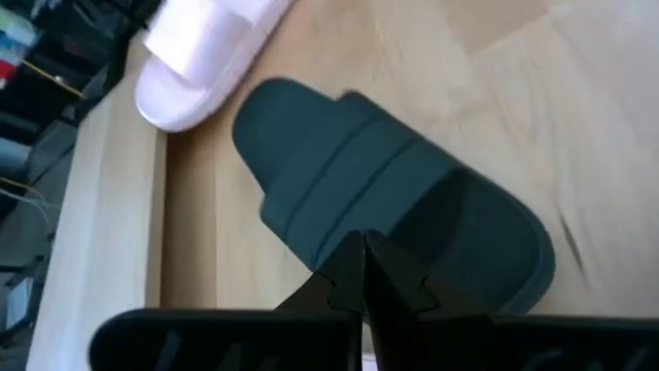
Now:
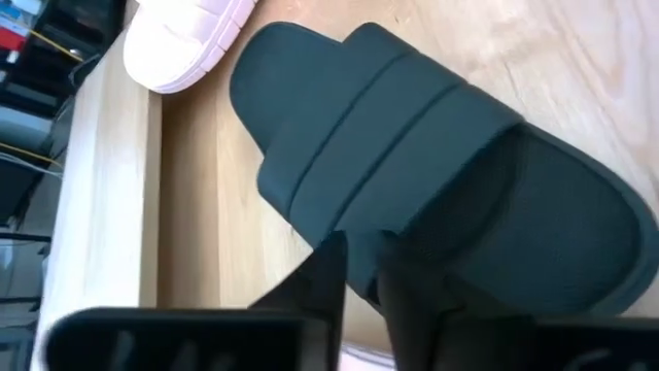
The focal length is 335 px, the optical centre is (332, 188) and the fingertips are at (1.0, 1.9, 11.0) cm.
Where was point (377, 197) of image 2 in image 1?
[357, 222]
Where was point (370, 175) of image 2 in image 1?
[351, 206]
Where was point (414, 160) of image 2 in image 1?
[384, 195]
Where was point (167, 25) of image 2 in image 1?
[178, 73]
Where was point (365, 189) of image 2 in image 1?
[347, 216]
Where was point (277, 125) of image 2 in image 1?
[275, 165]
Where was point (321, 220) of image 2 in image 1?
[313, 241]
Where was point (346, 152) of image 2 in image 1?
[334, 188]
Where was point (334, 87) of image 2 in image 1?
[325, 138]
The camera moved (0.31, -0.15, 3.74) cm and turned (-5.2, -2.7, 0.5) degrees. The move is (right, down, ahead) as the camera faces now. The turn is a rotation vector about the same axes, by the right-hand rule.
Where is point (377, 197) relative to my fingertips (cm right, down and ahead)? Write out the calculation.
Same point in image 1: (357, 222)
Lens distortion: small
Corrected for the turn = (357, 222) rotated by (5.2, 2.7, -0.5) degrees = (373, 191)
Disparity in y = 191 - 197 = -6 px, too small to triangulate
Depth by eye ≈ 11.1 cm
Right of the camera = (x - centre x) · depth / focal length = (377 - 332) · 11.1 / 335 = 1.5 cm
Down from the camera = (y - centre y) · depth / focal length = (197 - 188) · 11.1 / 335 = 0.3 cm
Offset = (right, down, depth) - fingertips = (1.5, 0.3, 11.1) - (1.0, 1.9, 11.0) = (0.5, -1.6, 0.1) cm
Would the fingertips close on that exact spot? maybe
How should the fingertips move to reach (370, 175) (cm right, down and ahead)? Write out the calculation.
Same point in image 1: (351, 206)
Lens distortion: small
Corrected for the turn = (351, 206) rotated by (5.2, 2.7, -0.5) degrees = (367, 175)
Disparity in x = 367 - 370 = -3 px, too small to triangulate
Depth by eye ≈ 11.4 cm
Right of the camera = (x - centre x) · depth / focal length = (370 - 332) · 11.4 / 335 = 1.3 cm
Down from the camera = (y - centre y) · depth / focal length = (175 - 188) · 11.4 / 335 = -0.4 cm
Offset = (right, down, depth) - fingertips = (1.3, -0.4, 11.4) - (1.0, 1.9, 11.0) = (0.3, -2.3, 0.4) cm
Would the fingertips close on that exact spot? no
